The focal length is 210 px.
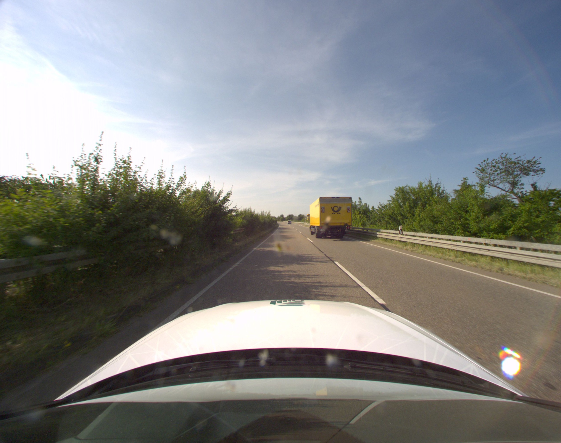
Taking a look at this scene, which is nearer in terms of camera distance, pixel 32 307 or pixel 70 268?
pixel 32 307

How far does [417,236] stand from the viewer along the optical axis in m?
11.0

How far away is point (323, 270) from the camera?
655 cm

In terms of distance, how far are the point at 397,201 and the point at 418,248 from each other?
10605mm

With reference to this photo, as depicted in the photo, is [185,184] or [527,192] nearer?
[185,184]

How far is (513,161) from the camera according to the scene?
72.5ft

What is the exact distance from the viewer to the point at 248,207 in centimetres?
2239

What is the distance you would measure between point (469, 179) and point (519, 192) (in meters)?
9.09

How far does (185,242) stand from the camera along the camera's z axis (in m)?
6.41

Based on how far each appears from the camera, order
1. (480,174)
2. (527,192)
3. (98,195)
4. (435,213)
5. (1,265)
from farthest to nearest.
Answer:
(480,174), (527,192), (435,213), (98,195), (1,265)

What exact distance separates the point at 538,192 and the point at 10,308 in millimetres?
31560

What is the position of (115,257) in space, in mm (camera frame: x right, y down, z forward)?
(-3355, 734, 4175)

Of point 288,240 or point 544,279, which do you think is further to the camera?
point 288,240

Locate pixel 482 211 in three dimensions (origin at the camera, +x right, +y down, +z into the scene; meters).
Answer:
(11.04, -0.49, 11.71)

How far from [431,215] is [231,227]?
43.7 feet

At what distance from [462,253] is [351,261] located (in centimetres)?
426

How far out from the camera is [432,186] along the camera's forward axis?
67.2 feet

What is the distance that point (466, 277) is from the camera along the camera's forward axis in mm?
5646

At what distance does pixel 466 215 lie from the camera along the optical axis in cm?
1181

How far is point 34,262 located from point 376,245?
13538mm

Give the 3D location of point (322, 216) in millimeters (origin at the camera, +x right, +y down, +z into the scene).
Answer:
(2807, -264, 15521)

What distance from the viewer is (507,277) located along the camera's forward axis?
561 cm

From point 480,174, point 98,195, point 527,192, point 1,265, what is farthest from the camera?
point 480,174
